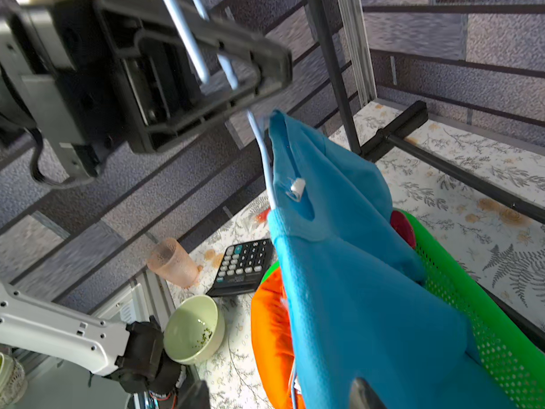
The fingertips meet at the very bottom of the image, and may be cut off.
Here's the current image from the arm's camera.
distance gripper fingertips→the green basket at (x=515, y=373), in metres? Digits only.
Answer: 0.348
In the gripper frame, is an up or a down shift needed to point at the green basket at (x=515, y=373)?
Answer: down
